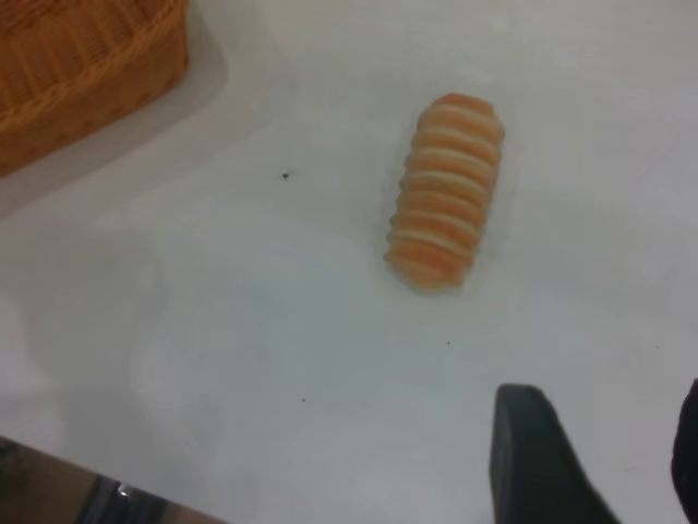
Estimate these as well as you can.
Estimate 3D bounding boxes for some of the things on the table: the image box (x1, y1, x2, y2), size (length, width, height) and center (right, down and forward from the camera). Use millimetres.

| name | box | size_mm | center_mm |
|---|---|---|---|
| orange striped bread roll | [385, 94, 504, 291] | [143, 60, 41] | [68, -47, 465] |

